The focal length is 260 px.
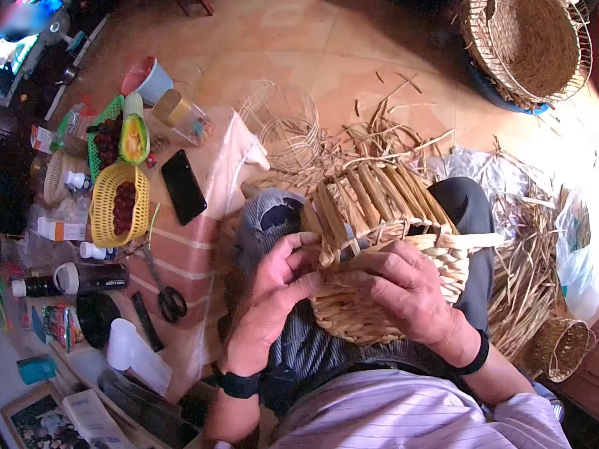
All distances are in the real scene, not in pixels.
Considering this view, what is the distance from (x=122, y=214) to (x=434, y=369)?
72.9 cm

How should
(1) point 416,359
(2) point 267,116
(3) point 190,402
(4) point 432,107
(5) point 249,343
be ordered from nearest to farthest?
(5) point 249,343 → (1) point 416,359 → (3) point 190,402 → (4) point 432,107 → (2) point 267,116

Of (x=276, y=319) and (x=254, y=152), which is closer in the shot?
(x=276, y=319)

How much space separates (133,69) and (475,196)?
148.6 centimetres

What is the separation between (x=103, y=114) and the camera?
55.5cm

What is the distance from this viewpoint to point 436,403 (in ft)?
0.737

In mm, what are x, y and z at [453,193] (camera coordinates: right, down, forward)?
(267, -56, 386)

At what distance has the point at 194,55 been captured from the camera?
1.057 meters

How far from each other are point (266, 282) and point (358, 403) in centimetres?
19.3

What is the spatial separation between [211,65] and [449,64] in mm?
1090

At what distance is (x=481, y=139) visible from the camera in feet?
2.513

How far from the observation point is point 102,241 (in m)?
0.501

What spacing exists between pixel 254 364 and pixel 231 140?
441 millimetres

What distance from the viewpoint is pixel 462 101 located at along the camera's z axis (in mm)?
787

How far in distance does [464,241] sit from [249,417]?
372mm

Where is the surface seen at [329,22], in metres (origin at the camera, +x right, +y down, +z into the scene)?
(0.123, -0.916, 0.888)

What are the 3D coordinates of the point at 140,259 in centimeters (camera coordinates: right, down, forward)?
(-37.7, 7.9, 51.9)

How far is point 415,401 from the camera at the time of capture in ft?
0.753

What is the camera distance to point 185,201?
0.507 metres

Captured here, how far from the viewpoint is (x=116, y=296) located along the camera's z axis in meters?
0.530

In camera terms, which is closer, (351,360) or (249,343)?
(249,343)

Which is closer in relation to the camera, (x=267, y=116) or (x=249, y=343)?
(x=249, y=343)

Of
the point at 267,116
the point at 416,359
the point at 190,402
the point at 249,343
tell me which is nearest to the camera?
the point at 249,343
